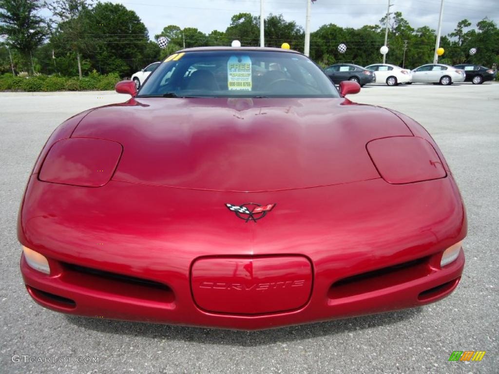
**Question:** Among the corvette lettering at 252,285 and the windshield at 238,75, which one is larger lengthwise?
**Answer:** The windshield.

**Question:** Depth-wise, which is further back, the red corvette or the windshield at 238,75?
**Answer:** The windshield.

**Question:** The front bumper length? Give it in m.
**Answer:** ~1.7 m.

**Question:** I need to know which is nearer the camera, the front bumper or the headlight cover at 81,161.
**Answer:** The front bumper.

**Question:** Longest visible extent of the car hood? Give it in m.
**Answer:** ~1.5 m.

